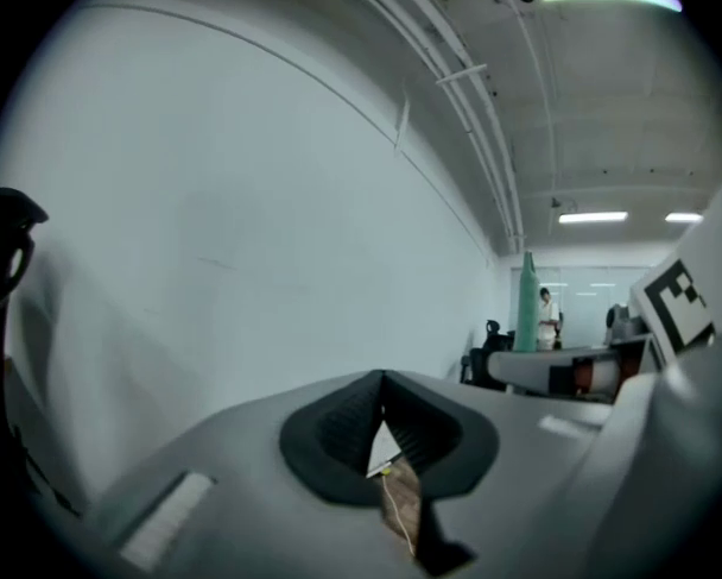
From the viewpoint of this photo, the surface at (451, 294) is 151.1 cm away.
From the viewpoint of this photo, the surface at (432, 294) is 126.5 cm away.
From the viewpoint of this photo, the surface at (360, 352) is 82.6 cm away.
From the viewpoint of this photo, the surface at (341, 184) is 73.1 cm away.
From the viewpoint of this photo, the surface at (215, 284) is 45.6 cm away.
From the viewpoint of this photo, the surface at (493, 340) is 111.0 cm away.
